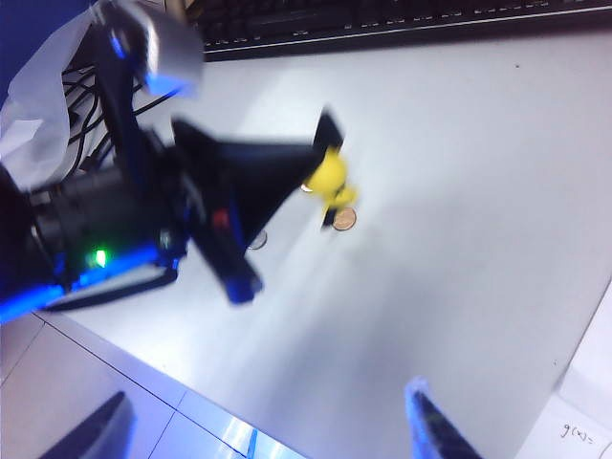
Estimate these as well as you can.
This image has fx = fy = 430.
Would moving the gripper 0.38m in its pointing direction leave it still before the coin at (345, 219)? no
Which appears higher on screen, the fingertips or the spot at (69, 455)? the fingertips
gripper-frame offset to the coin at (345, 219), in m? right by 0.030m, down by 0.086m, forward by 0.224m
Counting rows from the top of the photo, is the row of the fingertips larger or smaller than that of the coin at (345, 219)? larger
